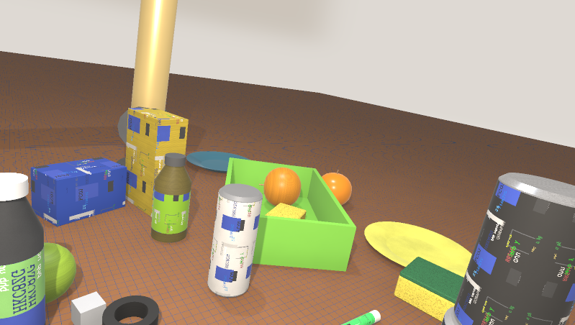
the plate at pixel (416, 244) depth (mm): 650
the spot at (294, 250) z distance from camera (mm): 502
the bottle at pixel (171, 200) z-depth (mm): 497
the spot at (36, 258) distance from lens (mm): 285
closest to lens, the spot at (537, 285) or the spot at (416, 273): spot at (537, 285)
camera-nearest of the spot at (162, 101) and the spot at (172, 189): spot at (172, 189)
